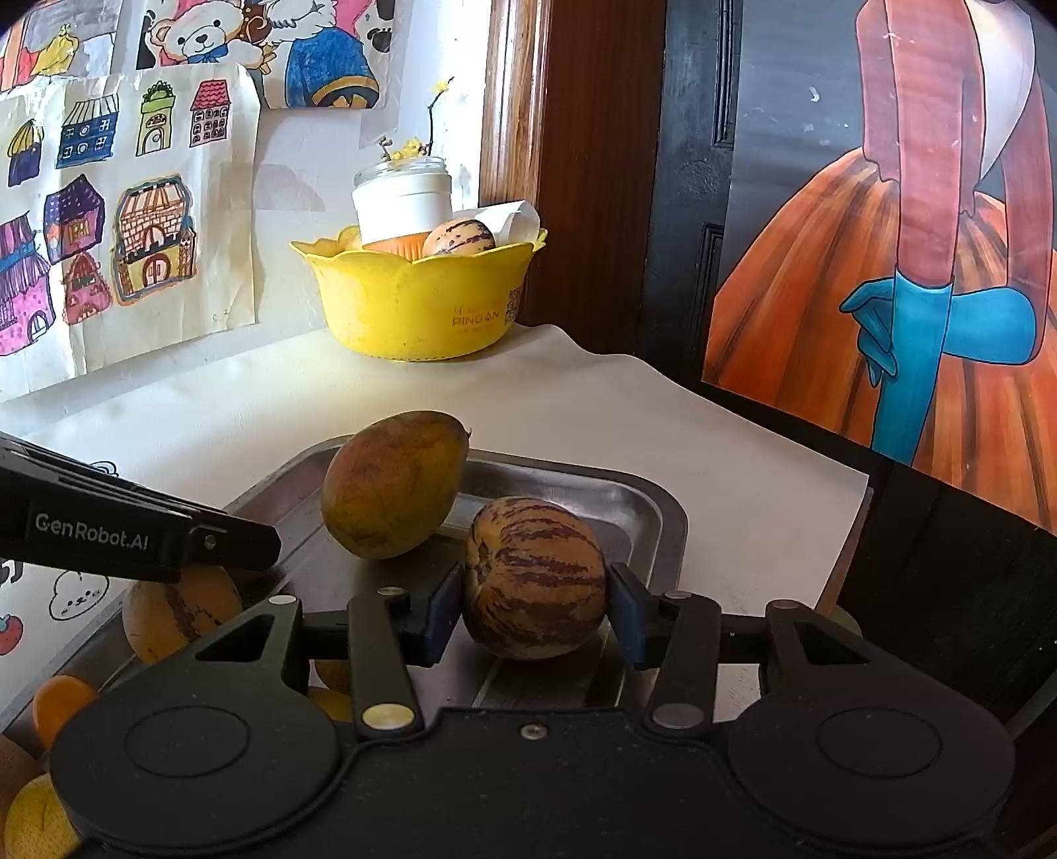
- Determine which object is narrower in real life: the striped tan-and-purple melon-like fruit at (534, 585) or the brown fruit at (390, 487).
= striped tan-and-purple melon-like fruit
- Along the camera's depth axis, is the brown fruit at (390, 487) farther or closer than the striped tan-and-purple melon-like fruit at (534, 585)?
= farther
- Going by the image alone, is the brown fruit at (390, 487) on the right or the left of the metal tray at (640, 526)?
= left
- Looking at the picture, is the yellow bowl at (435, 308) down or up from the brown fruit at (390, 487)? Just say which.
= up
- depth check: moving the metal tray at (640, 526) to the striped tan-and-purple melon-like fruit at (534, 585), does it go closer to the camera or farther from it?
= closer
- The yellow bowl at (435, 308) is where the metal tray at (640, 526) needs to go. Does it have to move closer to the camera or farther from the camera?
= farther
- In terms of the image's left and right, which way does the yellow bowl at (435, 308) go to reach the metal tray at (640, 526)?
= right
